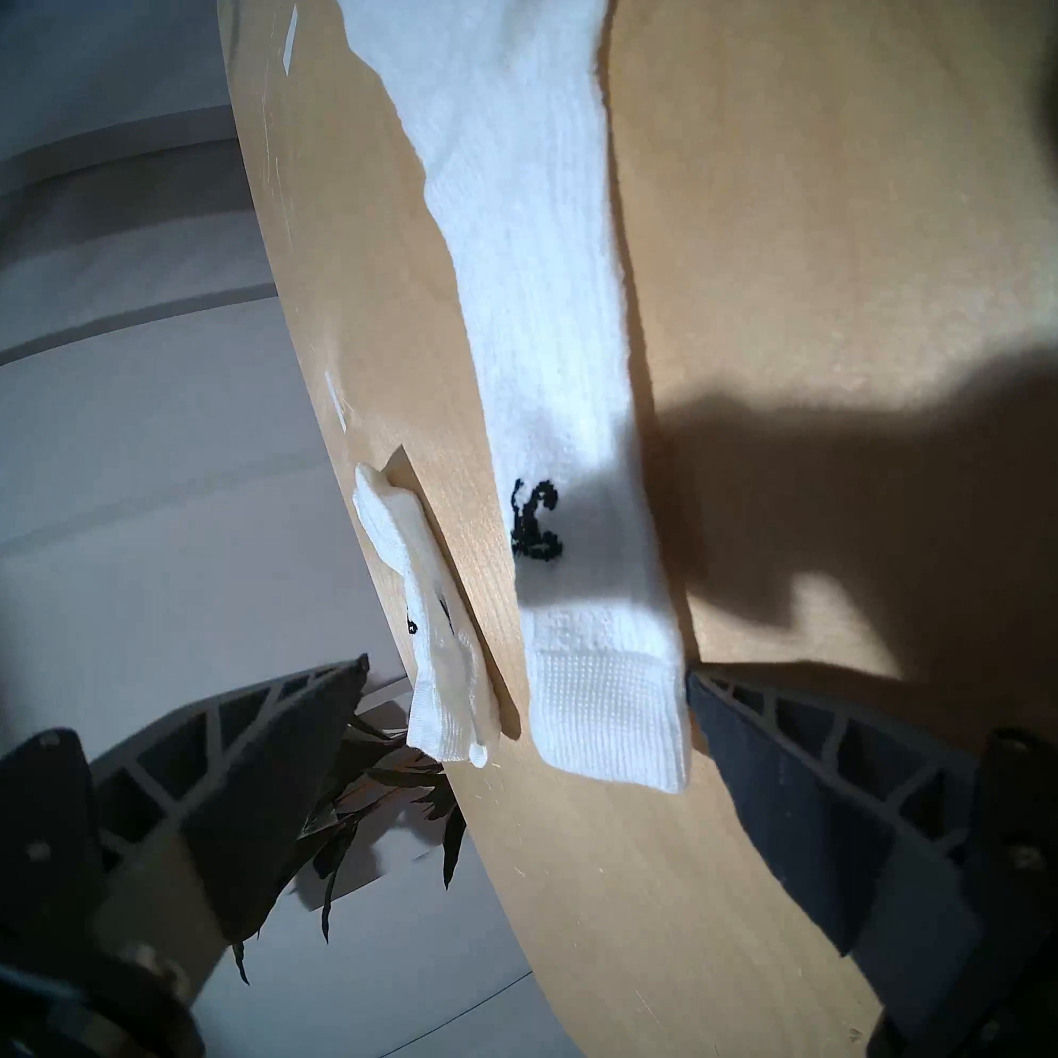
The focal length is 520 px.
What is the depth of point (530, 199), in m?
0.108
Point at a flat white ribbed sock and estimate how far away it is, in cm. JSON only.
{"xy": [535, 296], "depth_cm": 11.8}
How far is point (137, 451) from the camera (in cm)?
129.9
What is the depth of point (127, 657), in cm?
137.8
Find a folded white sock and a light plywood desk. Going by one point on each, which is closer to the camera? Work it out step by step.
Folded white sock: at (418, 612), depth ≈ 24.1 cm
Light plywood desk: at (833, 221), depth ≈ 6.3 cm
Depths: 6.3 < 24.1
Answer: light plywood desk
